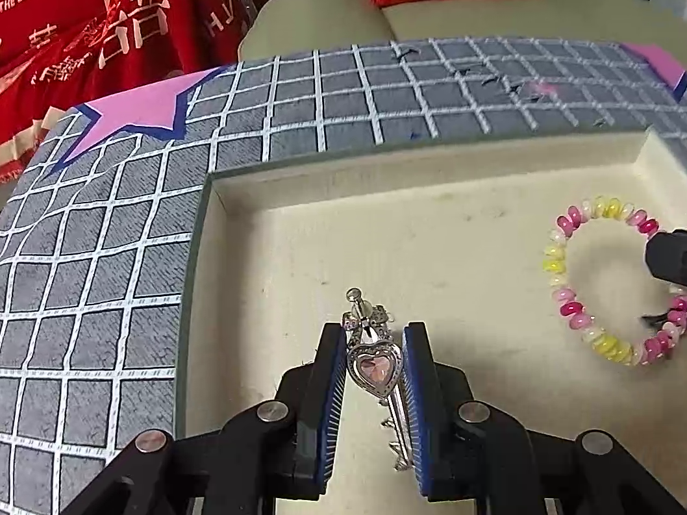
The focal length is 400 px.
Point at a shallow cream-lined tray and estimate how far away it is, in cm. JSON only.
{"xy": [441, 232], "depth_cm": 21.3}
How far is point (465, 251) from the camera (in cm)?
20.4
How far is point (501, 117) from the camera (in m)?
0.28
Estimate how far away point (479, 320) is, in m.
0.18
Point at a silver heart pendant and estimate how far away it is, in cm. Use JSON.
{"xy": [373, 364], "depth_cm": 11.9}
